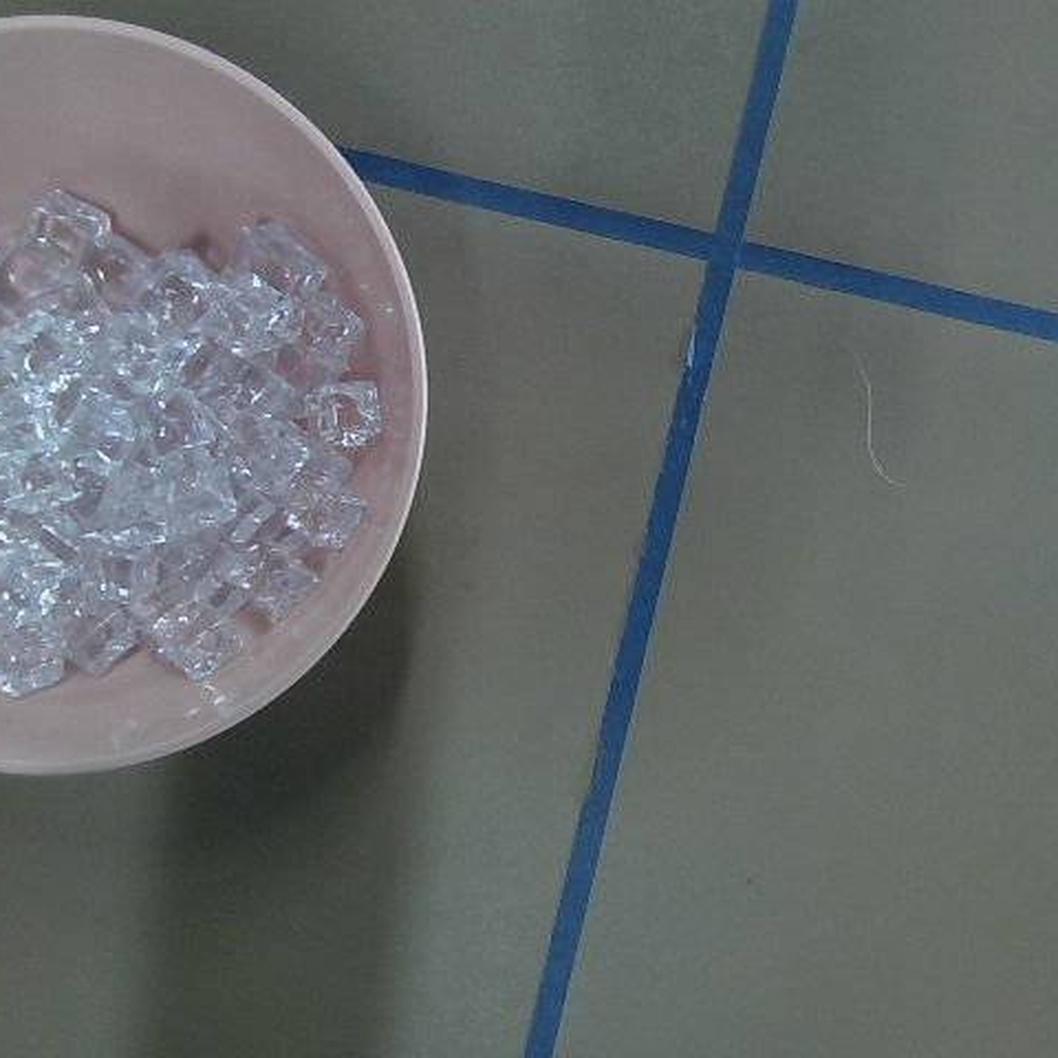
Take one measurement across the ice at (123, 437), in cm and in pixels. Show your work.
Physical size ≈ 13.8 cm
Edges: (123, 236), (123, 657)
Size in the image = 657 - 236 = 421 px
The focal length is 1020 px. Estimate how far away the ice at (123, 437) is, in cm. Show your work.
Depth = focal length × physical size / size in the image = 1020 × 13.8 / 421 = 33.4 cm
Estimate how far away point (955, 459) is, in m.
0.370
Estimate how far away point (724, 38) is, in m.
0.368
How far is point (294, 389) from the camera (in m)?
0.330
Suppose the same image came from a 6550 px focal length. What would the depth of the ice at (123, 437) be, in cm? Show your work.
Depth = focal length × physical size / size in the image = 6550 × 13.8 / 421 = 214.7 cm
